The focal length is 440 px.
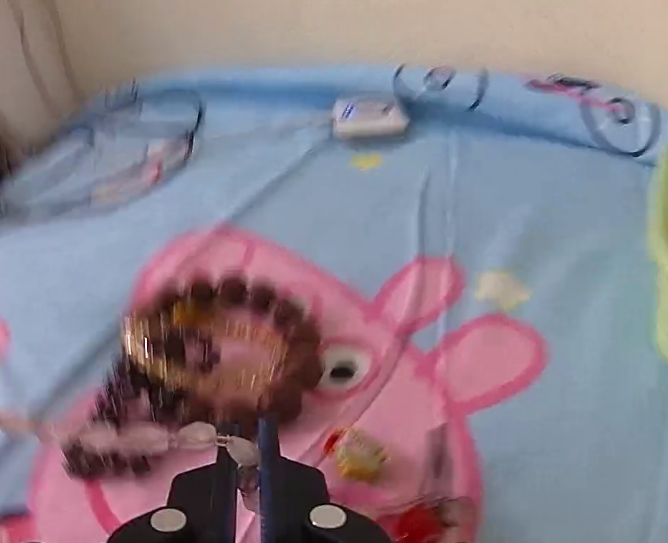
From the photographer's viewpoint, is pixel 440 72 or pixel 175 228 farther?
pixel 440 72

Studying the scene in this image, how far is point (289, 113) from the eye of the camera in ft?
1.354

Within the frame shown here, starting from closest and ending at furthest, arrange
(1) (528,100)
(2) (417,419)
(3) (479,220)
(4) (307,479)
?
(4) (307,479), (2) (417,419), (3) (479,220), (1) (528,100)

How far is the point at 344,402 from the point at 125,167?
0.337 metres

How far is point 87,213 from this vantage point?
324mm

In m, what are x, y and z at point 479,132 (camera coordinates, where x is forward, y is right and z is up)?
(0.341, 0.124, 0.116)

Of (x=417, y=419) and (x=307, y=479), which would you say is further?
(x=417, y=419)

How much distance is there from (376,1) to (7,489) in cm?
45.9

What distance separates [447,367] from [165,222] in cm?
21.4

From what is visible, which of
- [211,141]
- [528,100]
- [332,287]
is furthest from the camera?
[211,141]

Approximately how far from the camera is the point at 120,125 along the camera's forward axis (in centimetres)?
48.8

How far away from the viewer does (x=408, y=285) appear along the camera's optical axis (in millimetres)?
214

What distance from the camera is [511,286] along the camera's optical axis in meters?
0.206

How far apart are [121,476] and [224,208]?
19.1cm

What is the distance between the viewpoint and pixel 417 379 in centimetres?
17.2

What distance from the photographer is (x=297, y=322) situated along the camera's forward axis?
186 mm

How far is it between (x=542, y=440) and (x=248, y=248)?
0.605 feet

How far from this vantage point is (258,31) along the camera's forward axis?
0.433 meters

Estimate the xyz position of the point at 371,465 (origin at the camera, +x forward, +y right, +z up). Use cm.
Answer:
(13.7, 1.4, -6.4)

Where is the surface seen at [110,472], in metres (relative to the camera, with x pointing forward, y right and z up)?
(0.147, -0.088, -0.081)

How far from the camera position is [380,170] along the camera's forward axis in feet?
1.011

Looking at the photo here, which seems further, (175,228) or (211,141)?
(211,141)

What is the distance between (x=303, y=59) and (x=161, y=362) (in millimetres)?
383
